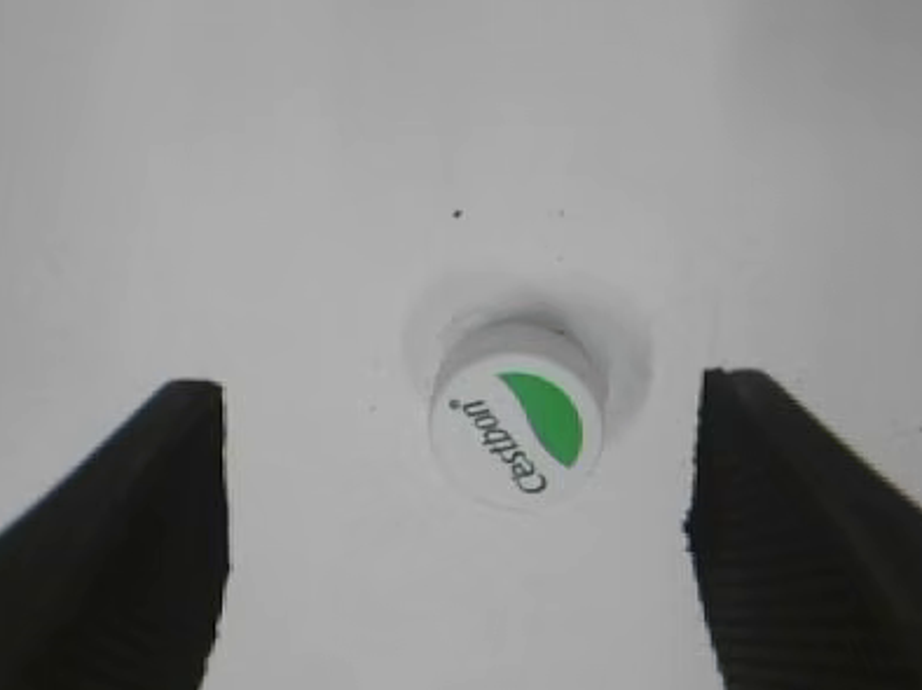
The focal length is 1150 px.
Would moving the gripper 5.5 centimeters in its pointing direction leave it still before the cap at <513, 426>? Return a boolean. True
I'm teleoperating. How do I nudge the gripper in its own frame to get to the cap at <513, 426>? Right by 1.0 centimeters; down by 4.4 centimeters; forward by 6.9 centimeters
